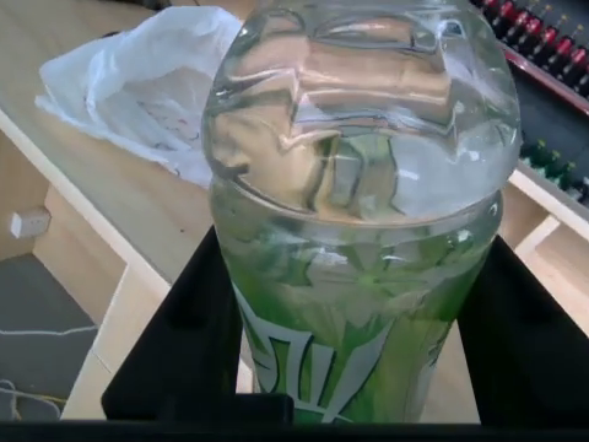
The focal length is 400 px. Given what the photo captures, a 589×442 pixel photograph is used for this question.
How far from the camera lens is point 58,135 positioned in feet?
1.23

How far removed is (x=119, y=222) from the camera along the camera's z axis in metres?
0.33

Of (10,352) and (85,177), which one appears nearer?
(85,177)

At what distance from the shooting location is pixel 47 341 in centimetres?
119.3

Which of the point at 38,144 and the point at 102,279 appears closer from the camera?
the point at 38,144

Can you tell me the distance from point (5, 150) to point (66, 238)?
0.33 m

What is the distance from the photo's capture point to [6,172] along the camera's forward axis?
1.11 meters

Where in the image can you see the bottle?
(356, 233)

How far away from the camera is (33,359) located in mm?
1146

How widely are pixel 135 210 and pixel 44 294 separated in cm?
118.0

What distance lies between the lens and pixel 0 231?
1.23m

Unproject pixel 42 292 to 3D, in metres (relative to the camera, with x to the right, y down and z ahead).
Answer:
(-0.792, 0.227, 1.301)

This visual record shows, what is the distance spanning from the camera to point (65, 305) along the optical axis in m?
1.30

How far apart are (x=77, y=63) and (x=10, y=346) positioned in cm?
103.9

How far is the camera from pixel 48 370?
3.734 ft

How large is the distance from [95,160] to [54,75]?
119 millimetres

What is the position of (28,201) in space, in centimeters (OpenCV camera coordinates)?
(-79.1, -5.7, 123.6)
